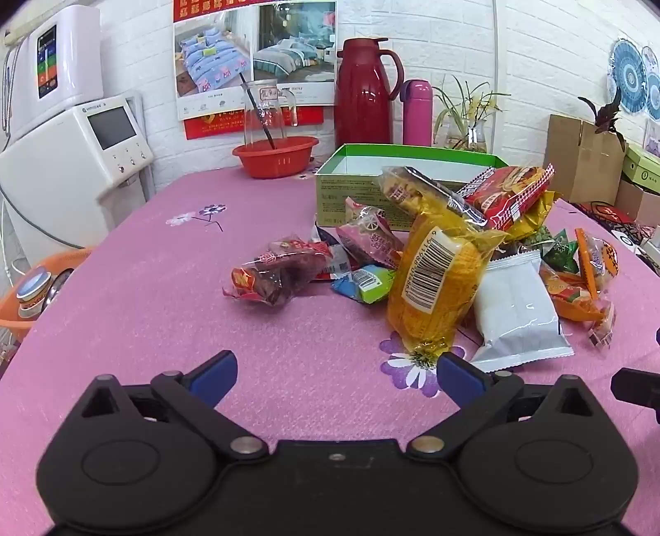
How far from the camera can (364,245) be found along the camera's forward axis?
260 millimetres

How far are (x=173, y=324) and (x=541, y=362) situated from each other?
304mm

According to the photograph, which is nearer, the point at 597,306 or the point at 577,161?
the point at 597,306

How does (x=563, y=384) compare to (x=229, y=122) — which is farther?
(x=229, y=122)

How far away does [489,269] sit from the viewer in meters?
0.219

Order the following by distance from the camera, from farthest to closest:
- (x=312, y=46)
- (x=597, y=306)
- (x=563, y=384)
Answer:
(x=312, y=46), (x=597, y=306), (x=563, y=384)

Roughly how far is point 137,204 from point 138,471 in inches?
33.01

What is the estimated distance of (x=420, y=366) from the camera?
0.658 feet

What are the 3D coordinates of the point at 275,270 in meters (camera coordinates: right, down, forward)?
(-0.048, -0.009, 0.236)

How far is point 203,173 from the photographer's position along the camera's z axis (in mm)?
695

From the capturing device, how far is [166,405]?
0.234ft

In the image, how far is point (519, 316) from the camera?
18.5cm

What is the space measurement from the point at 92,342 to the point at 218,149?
623 mm

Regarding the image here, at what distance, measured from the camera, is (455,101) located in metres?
0.657

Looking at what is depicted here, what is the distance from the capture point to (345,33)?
1.811 ft

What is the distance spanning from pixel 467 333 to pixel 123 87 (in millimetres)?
931

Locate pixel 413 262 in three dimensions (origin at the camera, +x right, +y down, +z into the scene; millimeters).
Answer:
(46, -12, 183)

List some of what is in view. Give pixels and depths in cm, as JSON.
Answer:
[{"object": "dark red snack pack", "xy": [276, 274], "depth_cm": 23.7}, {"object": "yellow corn pack", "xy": [437, 285], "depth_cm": 17.6}, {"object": "white snack bag", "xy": [516, 309], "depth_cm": 18.9}, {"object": "pink tablecloth", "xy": [165, 289], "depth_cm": 28.5}]
